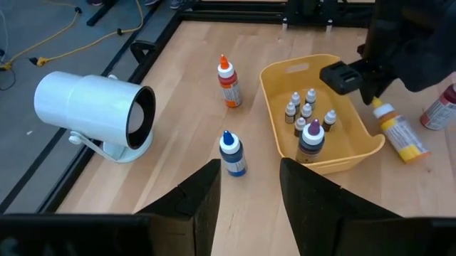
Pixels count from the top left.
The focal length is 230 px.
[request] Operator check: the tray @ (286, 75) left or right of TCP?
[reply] right
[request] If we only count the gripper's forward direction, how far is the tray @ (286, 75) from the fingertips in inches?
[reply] 13.2 in
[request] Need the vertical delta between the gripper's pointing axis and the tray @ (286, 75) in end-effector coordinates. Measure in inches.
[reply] up by 0.3 in
